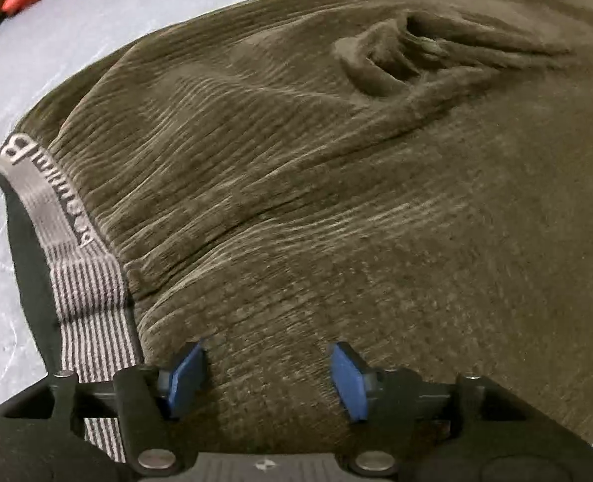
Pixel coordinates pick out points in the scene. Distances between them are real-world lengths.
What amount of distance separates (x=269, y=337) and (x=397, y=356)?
0.194 feet

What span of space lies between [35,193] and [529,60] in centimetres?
39.3

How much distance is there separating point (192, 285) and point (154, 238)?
3.9 centimetres

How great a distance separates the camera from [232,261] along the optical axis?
0.596 feet

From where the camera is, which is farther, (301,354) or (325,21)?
(325,21)

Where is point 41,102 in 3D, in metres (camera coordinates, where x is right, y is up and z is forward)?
(-0.198, 0.114, 0.227)

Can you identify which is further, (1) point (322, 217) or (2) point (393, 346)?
(1) point (322, 217)

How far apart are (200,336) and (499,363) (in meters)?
0.144

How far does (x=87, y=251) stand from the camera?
0.185 metres

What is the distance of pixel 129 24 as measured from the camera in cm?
34.9

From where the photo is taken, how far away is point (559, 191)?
0.655 feet

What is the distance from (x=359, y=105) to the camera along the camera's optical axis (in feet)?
0.750

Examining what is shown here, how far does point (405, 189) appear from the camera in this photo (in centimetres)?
20.1

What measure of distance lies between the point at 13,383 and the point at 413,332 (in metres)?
0.227

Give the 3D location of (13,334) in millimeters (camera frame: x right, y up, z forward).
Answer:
(-176, -56, 177)

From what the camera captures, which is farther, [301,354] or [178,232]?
[178,232]

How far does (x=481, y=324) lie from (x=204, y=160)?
17.7 cm

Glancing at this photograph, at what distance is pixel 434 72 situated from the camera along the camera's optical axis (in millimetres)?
227

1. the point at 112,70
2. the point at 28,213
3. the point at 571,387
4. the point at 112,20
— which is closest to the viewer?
the point at 571,387

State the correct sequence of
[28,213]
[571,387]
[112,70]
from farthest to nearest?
[112,70] → [28,213] → [571,387]

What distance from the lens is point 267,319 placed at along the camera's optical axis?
0.549 feet

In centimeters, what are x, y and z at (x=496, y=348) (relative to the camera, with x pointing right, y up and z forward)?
(9.8, -5.1, 15.7)

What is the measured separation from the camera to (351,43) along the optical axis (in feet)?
0.803
